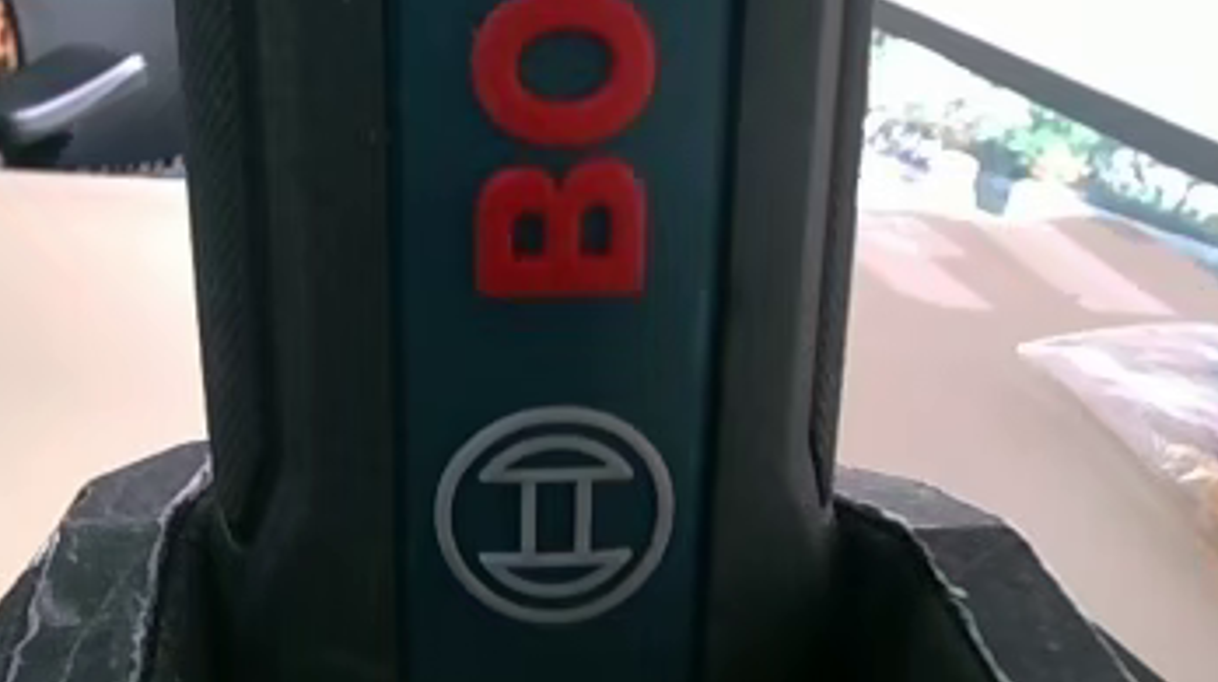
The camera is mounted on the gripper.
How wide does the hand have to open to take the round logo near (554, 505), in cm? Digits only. 1.2
